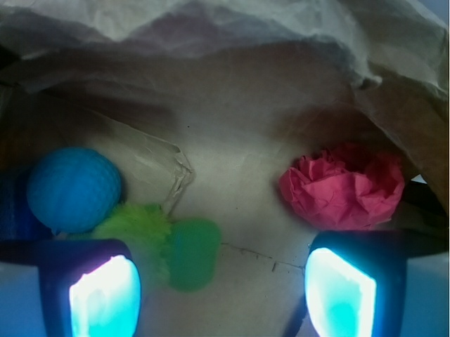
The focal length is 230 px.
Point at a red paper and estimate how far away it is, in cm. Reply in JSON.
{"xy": [342, 188], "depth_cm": 10.1}
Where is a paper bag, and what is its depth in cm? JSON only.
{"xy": [232, 84], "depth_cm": 11.4}
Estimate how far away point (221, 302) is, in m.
0.147
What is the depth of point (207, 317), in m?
0.147
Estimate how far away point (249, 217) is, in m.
0.146
